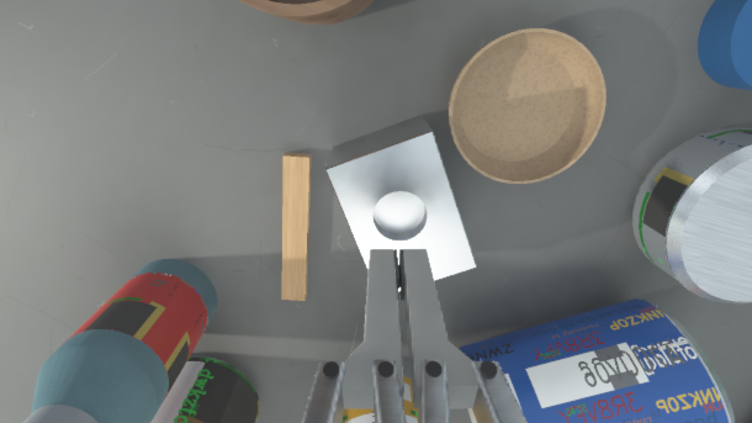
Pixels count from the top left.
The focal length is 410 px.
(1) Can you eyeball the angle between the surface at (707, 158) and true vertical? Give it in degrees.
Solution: Approximately 0°.
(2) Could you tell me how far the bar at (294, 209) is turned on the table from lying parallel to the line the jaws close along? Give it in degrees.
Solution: Approximately 85°.
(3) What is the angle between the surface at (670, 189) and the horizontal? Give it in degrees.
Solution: Approximately 90°.
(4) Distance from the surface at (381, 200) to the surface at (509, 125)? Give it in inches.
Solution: Approximately 3 inches.
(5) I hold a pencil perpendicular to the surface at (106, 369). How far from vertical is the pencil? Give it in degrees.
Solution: Approximately 59°.
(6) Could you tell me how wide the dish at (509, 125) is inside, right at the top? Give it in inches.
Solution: Approximately 3 inches.
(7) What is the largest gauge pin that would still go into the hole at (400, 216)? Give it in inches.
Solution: Approximately 1 inch.
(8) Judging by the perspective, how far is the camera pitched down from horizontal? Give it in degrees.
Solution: Approximately 68°.
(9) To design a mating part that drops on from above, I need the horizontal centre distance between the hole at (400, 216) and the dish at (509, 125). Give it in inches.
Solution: Approximately 3 inches.
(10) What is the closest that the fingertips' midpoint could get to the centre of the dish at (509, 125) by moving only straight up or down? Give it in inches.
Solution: Approximately 3 inches.
